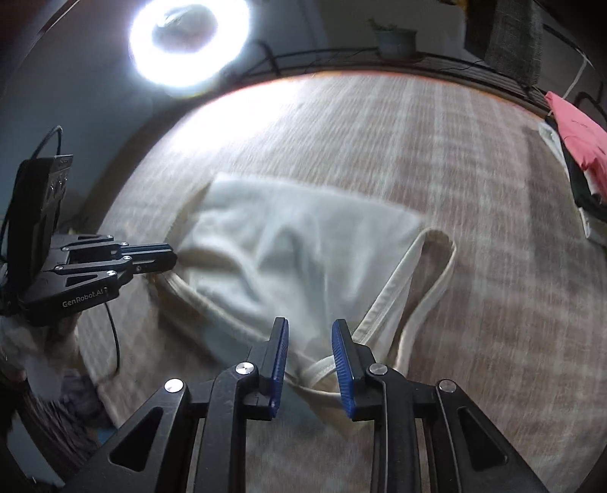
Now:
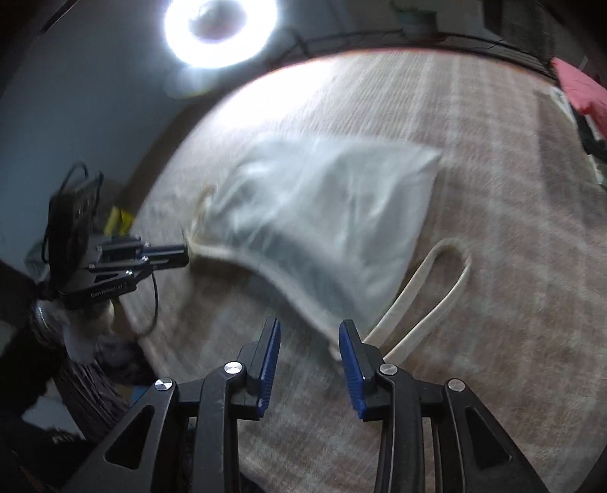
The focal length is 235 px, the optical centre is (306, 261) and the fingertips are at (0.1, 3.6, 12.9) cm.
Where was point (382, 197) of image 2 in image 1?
[357, 275]
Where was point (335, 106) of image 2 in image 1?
[299, 143]
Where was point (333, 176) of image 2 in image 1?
[299, 240]
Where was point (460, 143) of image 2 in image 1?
[445, 203]
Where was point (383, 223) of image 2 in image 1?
[358, 310]
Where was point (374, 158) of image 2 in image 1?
[347, 219]
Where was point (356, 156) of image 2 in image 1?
[325, 214]
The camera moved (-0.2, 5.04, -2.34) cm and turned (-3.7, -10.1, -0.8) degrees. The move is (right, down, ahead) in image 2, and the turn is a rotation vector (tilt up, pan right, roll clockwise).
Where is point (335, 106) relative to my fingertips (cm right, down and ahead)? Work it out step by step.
Same point in image 1: (299, 143)
Lens distortion: too large to triangulate
Depth by eye ≈ 23.8 cm
Right of the camera ≈ 3.6 cm
Down from the camera ≈ -18.9 cm
From the fingertips = (right, down, depth) - fingertips = (3.6, -18.9, 23.8) - (0.1, 3.6, 12.9) = (3.5, -22.5, 10.9) cm
If I closed now, would that point be between the fingertips? no
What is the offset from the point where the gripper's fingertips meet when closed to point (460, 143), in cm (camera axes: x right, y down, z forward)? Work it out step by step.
Same point in image 1: (445, 203)
Lens distortion: too large to triangulate
Depth by eye ≈ 15.2 cm
Right of the camera ≈ 13.4 cm
Down from the camera ≈ -10.2 cm
From the fingertips = (right, down, depth) - fingertips = (13.4, -10.2, 15.2) - (0.1, 3.6, 12.9) = (13.3, -13.8, 2.3) cm
If I closed now, would that point be between the fingertips? no
